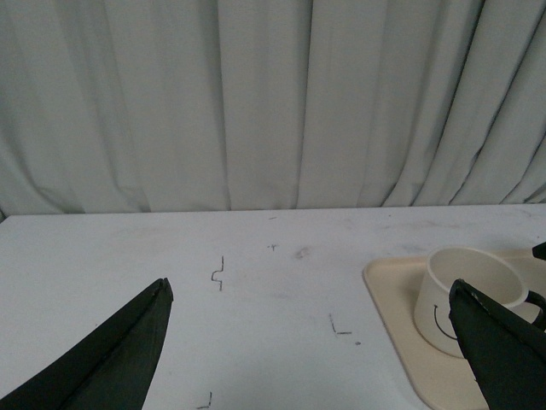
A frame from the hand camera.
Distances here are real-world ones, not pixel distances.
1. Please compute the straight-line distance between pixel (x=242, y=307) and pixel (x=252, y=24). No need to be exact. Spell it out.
Thirty-six centimetres.
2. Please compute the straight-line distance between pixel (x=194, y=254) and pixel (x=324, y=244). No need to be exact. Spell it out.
Twenty centimetres.
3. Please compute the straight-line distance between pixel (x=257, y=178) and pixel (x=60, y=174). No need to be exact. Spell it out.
Thirty-three centimetres.
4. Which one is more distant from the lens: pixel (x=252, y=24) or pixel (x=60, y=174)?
Pixel (x=60, y=174).
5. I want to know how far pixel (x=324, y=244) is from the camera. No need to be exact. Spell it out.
Fifty-four centimetres.
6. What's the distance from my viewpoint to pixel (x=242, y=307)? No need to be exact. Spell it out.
Forty-three centimetres.
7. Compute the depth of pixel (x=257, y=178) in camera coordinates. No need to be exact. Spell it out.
Fifty-seven centimetres.
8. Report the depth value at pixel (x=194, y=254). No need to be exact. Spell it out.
Fifty-two centimetres.
